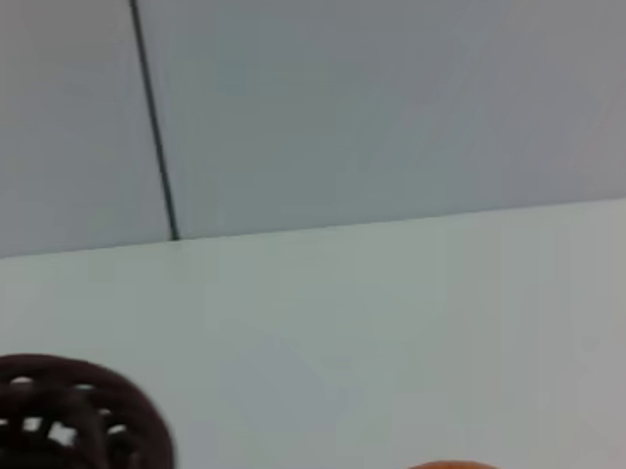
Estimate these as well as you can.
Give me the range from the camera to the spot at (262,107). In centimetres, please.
The depth is 49 cm.
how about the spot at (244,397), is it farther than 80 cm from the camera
no
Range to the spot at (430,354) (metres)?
About 0.44 m.
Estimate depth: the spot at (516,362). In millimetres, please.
The spot at (516,362) sits about 435 mm away.
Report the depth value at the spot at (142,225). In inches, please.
About 21 in.
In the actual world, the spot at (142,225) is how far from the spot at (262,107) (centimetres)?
Estimated: 9 cm.
